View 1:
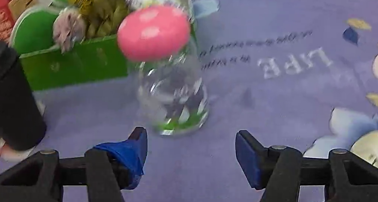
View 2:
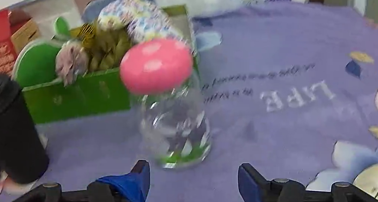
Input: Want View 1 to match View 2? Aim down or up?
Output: up
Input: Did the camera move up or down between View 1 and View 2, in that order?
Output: up
